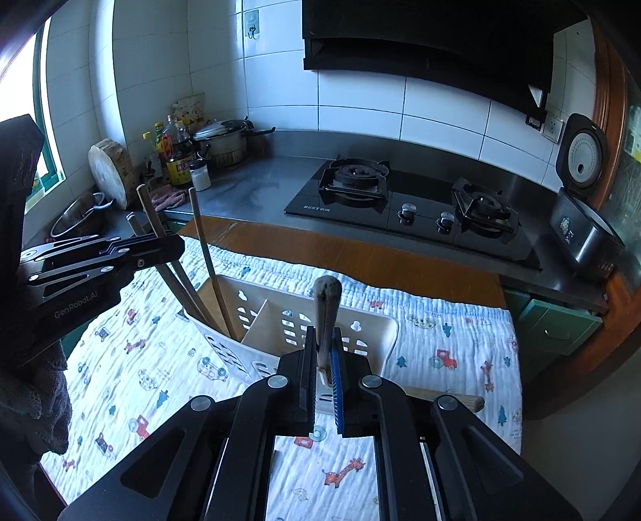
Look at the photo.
Pixel x=307, y=429 vs pixel x=192, y=338: is the first one nearer the camera? -> Yes
Can you tell if pixel x=333, y=475 is more than 50 cm away from the camera? -> No
Where along the depth axis is pixel x=237, y=247, counting from the camera (cm)? Tell me briefly. -> I'd say 51.0 cm.
